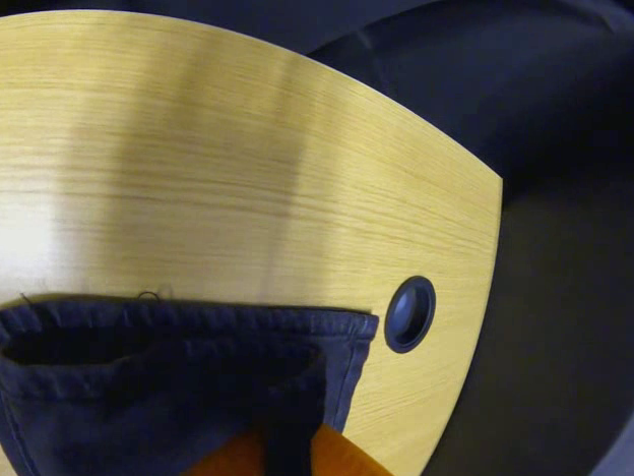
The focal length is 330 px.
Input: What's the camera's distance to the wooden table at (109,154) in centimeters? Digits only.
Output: 11.3
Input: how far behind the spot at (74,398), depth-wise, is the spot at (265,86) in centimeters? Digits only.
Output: 6.6
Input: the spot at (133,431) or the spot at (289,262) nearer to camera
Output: spot at (133,431)
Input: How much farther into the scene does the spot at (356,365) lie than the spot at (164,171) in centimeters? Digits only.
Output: 6.3
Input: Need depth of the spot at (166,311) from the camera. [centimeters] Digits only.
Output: 12.2
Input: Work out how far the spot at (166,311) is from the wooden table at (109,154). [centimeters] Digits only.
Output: 8.1
